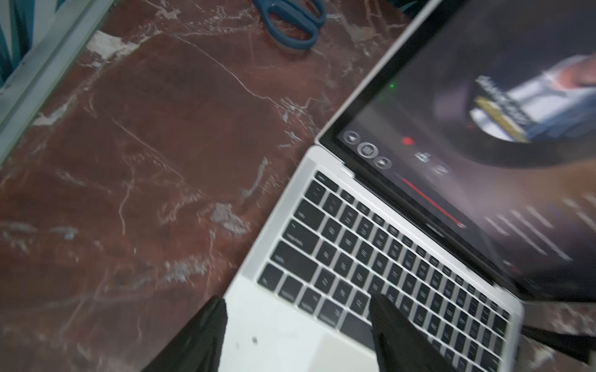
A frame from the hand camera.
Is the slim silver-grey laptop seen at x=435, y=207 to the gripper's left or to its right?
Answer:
right
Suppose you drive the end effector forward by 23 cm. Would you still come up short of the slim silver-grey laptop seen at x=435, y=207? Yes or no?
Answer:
no
